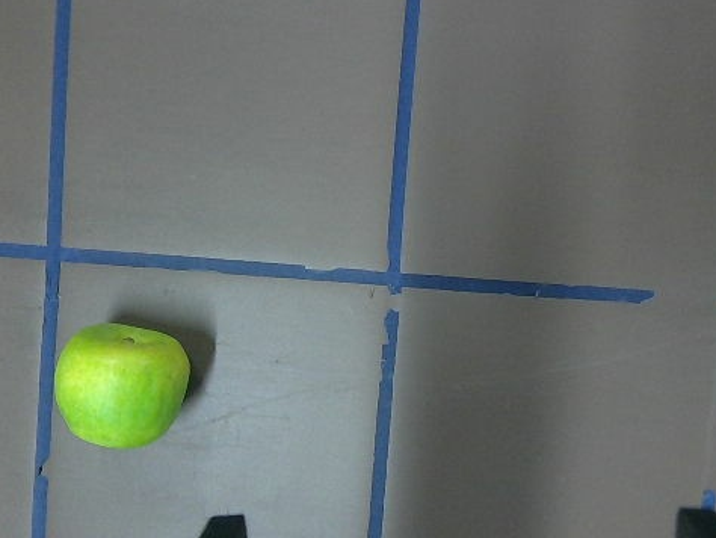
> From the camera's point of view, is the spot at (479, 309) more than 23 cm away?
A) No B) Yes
B)
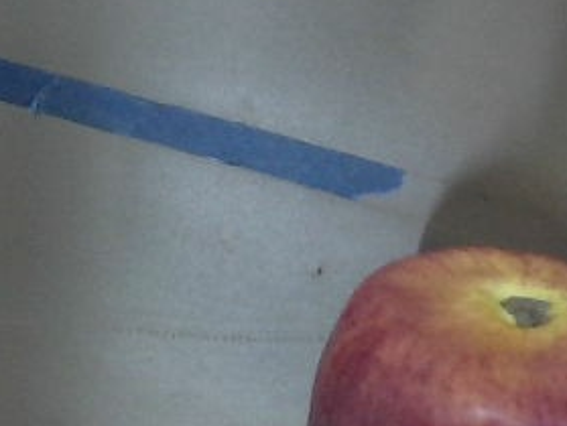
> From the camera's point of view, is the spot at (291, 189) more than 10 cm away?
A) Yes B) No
A)
